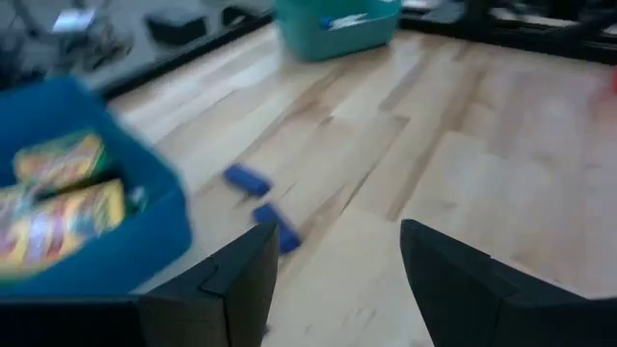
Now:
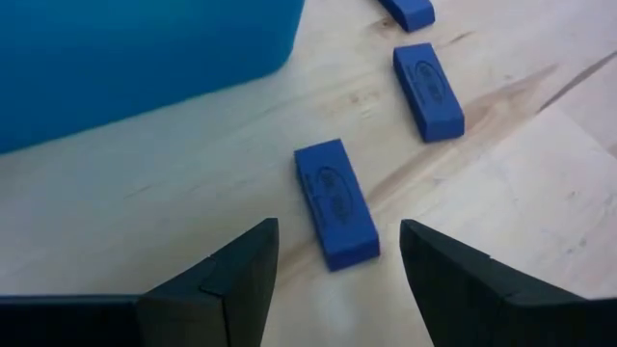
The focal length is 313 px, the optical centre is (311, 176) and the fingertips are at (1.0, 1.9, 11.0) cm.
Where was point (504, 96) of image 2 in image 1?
[321, 212]
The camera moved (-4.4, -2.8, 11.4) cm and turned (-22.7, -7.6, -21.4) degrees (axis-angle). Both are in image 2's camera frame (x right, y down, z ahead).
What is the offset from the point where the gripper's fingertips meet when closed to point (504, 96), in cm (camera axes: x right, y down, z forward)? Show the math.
In image 1: (321, 212)
Lens distortion: small
Without the rotation = (321, 212) rotated by (22.7, 7.6, 21.4) degrees = (373, 97)
Disparity in x = 373 - 504 = -131 px
Pixels from centre = 373 - 311 = 62 px
Depth = (focal length * move right - pixels from centre * move ahead) / disparity = (313 * (-4.4) - 62 * 11.4) / (-131) = (-1377.2 - 706.8) / (-131) = -2084 / (-131) = 15.9 cm
Right of the camera = (x - centre x) * depth / focal length = (504 - 311) * 15.9 / 313 = 9.8 cm
Down from the camera = (y - centre y) * depth / focal length = (96 - 176) * 15.9 / 313 = -4.1 cm
From the fingertips = (right, down, depth) - fingertips = (9.8, -4.1, 15.9) - (1.0, 1.9, 11.0) = (8.8, -6.0, 4.9) cm
Between the fingers? no
